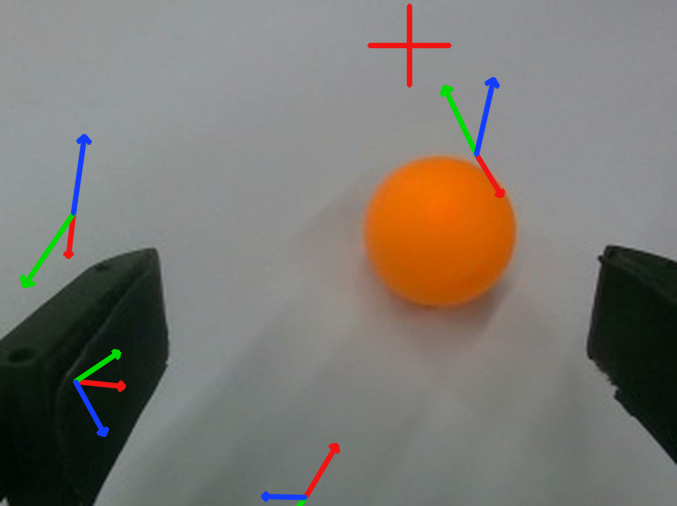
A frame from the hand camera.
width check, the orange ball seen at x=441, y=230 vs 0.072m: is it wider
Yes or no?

no

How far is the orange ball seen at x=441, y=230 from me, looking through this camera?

roughly 0.121m

